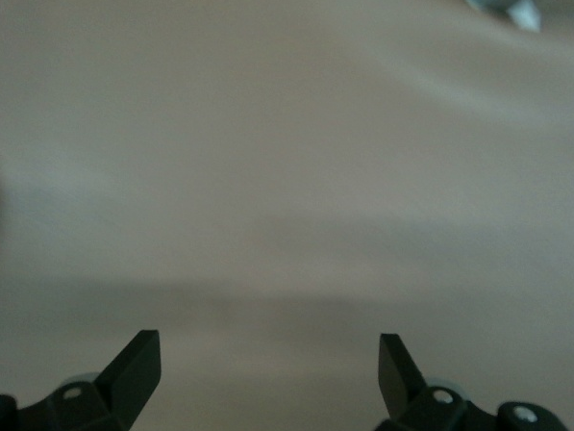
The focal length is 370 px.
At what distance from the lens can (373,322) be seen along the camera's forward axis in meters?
0.298

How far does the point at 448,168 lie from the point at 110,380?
28.1 centimetres

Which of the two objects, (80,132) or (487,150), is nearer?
(80,132)

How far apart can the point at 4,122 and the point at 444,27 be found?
340 mm

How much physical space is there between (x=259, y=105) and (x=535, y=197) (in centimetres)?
24.7

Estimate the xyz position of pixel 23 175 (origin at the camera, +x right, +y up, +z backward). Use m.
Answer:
(-0.186, 0.028, -0.264)

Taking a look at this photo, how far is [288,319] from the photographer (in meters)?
0.289

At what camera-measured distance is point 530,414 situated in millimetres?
93

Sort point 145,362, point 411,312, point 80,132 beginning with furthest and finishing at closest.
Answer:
1. point 411,312
2. point 80,132
3. point 145,362

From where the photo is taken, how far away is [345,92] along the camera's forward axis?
0.960ft

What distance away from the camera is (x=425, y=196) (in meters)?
0.302

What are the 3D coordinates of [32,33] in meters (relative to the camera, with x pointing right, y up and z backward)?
(-0.180, 0.129, -0.264)

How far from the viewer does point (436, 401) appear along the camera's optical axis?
10.2cm

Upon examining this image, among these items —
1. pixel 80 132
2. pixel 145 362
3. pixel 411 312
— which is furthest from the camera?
pixel 411 312

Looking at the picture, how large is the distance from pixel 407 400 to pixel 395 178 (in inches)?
8.29

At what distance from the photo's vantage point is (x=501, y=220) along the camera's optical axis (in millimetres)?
311

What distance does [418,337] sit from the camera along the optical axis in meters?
0.303

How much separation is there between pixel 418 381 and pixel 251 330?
18.6 cm

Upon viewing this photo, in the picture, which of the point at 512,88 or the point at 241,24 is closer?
the point at 241,24

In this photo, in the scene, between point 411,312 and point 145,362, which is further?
point 411,312

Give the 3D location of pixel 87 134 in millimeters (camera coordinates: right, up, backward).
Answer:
(-144, 59, -269)

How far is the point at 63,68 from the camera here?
0.876 feet

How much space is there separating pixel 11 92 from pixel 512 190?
1.297ft
